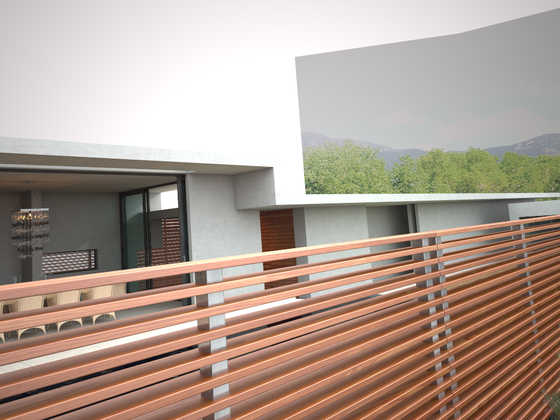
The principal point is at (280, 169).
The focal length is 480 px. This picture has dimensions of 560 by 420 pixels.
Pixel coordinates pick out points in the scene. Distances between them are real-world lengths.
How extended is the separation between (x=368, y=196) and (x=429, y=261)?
11.5 meters

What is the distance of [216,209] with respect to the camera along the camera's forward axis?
1215 cm

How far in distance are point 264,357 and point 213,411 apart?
333mm

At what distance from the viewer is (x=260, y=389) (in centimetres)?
194

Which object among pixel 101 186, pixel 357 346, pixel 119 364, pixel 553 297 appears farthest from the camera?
pixel 101 186

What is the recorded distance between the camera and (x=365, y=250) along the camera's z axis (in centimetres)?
1661

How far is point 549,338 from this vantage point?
15.1ft

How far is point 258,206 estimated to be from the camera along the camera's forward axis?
12.0 meters

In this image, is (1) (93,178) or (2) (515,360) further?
(1) (93,178)

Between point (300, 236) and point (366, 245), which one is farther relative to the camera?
point (300, 236)

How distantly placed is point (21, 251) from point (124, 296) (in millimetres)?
10558

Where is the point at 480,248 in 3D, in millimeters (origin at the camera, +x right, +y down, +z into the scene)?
(1552, 613, 3743)

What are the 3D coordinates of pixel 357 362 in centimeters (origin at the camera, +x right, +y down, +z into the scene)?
(39, 98, 245)

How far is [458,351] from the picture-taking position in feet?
10.5

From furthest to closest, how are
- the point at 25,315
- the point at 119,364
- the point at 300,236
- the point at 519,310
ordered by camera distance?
the point at 300,236 > the point at 519,310 > the point at 119,364 > the point at 25,315

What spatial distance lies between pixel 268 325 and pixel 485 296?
6.10 metres

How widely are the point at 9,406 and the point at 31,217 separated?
1051 centimetres

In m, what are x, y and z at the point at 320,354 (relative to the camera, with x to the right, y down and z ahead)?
(0.20, 0.89, 2.33)

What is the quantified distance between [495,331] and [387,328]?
4.61ft

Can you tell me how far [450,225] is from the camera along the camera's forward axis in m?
21.6

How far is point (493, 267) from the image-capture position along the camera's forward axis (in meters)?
3.89

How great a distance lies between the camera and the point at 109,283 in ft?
5.08
